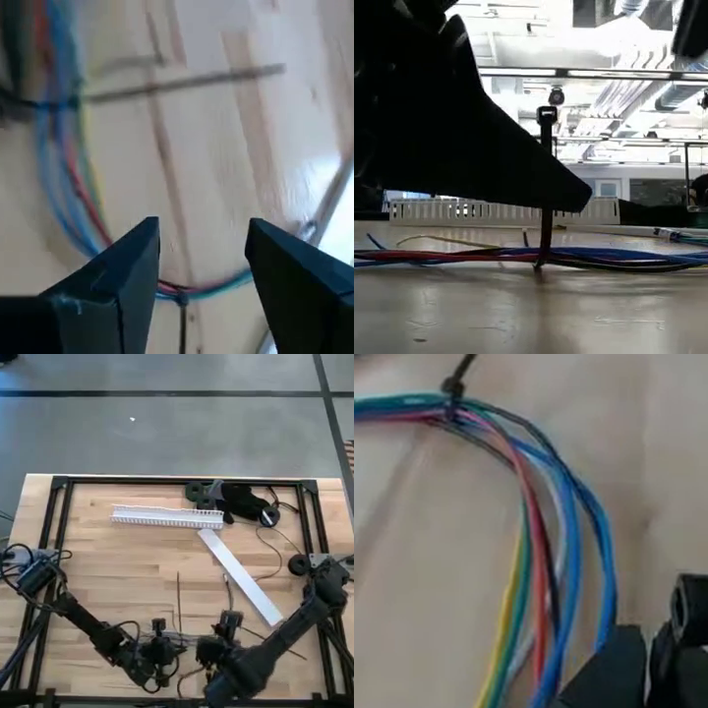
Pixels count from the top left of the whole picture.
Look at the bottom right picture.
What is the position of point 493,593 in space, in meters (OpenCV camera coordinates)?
(-0.011, 0.019, 0.174)

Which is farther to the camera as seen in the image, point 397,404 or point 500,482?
point 397,404

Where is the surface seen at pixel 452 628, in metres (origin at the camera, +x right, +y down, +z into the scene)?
(-0.022, 0.028, 0.168)

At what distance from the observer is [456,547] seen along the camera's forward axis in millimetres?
192

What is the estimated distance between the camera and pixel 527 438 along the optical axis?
0.739ft

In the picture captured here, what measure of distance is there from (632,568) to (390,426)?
0.449 feet

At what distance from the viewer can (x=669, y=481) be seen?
0.191 meters

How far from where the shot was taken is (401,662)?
6.45 inches

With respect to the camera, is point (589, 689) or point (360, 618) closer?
point (589, 689)

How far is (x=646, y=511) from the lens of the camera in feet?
0.602

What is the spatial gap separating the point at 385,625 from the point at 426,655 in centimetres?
1.9

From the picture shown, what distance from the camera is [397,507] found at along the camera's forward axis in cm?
21.4

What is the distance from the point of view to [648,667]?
88mm

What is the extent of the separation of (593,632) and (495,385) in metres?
0.143

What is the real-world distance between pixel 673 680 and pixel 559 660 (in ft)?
0.238

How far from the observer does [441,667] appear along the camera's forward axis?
159 millimetres

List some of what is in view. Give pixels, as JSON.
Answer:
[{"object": "cables", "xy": [547, 568]}, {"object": "black zip tie", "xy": [696, 607]}]

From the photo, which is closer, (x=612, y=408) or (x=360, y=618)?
(x=360, y=618)
